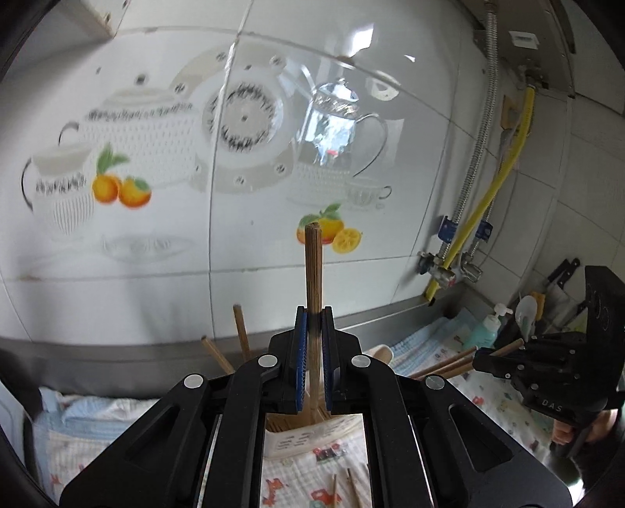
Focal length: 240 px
Query: Need the closer of pixel (226, 102) and pixel (354, 86) to the camera. Tell me briefly.
Result: pixel (226, 102)
Query: Which is farther away in this picture, pixel (277, 454) or pixel (184, 130)? Tell me briefly.
Result: Pixel (277, 454), by depth.
Query: depth from camera for pixel (375, 220)
No need to be exact. Tell me briefly.
Result: Close to 13 in.
Query: Pixel (427, 307) or pixel (291, 253): which one is nearer the camera? Answer in a sentence.
Result: The nearer one is pixel (291, 253).
Query: Measure pixel (354, 86) to pixel (277, 454), straight line. No need to be exact. Tell me briefly.
Result: Estimated: 18 in.
Query: Let me check the distance from pixel (427, 307) to pixel (375, 220). No need to be exact. Tell me briefly.
Result: Approximately 12 in.
